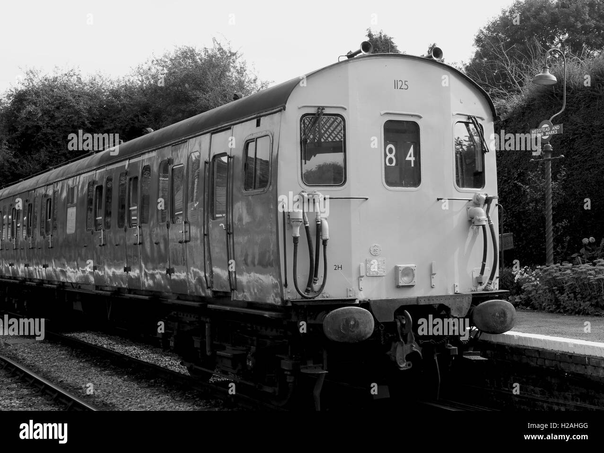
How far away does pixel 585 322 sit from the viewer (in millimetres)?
10817

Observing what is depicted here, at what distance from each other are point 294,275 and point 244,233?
0.99 metres

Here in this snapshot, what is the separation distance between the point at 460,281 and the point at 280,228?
2222 mm

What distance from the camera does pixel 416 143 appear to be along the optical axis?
753 cm

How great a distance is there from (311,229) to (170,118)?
98.0 feet

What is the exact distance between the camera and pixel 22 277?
57.5 feet

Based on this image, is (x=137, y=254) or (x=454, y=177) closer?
(x=454, y=177)

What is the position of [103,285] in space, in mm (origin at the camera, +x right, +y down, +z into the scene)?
(-3503, 1041, 11899)

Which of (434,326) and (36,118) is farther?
(36,118)

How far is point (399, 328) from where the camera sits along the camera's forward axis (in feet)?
23.8

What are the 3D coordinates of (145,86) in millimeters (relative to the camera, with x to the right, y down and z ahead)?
(-8968, -8007, 38553)

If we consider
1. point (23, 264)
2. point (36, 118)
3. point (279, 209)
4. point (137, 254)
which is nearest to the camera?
point (279, 209)

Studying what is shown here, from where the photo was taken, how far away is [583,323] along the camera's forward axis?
35.8 feet

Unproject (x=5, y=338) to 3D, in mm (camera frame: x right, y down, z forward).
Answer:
(-6871, 2596, 15626)

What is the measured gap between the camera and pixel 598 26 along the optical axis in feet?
128

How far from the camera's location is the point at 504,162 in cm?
1992

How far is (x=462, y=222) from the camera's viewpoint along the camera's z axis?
7.69 metres

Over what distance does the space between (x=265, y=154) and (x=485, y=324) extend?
3.05 metres

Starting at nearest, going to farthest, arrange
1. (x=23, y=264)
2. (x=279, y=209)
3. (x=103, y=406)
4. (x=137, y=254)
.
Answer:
1. (x=279, y=209)
2. (x=103, y=406)
3. (x=137, y=254)
4. (x=23, y=264)

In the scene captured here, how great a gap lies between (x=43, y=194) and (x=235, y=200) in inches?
375

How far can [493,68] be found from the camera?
40.3 meters

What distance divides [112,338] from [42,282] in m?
2.41

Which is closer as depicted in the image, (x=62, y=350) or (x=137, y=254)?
(x=137, y=254)
